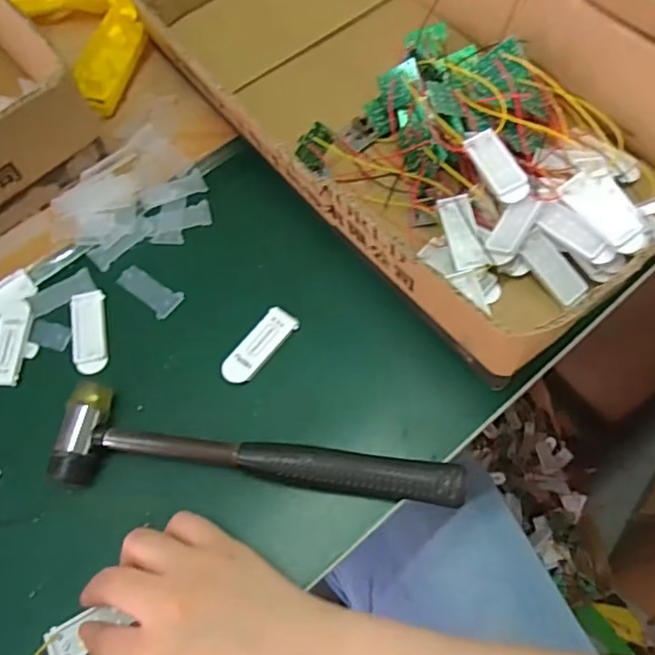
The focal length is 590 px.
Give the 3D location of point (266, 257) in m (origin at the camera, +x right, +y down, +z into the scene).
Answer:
(-0.043, -0.050, 0.418)

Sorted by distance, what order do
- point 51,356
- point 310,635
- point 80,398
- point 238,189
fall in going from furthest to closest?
point 238,189 → point 51,356 → point 80,398 → point 310,635

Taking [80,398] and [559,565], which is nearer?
[80,398]

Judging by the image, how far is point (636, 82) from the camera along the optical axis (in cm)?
40.0

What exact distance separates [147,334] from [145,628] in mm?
185

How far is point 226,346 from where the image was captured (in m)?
0.384

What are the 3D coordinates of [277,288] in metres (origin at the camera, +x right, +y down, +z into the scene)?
(-0.034, -0.026, 0.404)

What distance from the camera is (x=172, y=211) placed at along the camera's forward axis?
0.434 metres

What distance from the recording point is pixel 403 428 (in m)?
0.361

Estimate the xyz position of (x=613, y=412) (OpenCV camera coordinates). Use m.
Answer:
(0.497, 0.147, 1.027)

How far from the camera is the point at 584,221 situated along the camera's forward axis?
365mm

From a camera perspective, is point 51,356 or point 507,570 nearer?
point 51,356

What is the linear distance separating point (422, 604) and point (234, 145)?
0.379 metres

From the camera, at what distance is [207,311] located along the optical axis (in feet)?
1.309

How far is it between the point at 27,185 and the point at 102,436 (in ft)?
0.620

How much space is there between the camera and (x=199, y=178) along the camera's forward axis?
1.462ft

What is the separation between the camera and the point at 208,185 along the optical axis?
44.5 centimetres

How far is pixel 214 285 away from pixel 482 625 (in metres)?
0.311

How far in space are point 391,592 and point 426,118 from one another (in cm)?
36.0

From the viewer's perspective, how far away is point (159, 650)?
0.259 meters

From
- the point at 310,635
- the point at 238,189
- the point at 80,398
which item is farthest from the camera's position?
the point at 238,189

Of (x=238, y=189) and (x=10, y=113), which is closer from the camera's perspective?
(x=10, y=113)

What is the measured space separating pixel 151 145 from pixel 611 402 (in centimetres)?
89.7
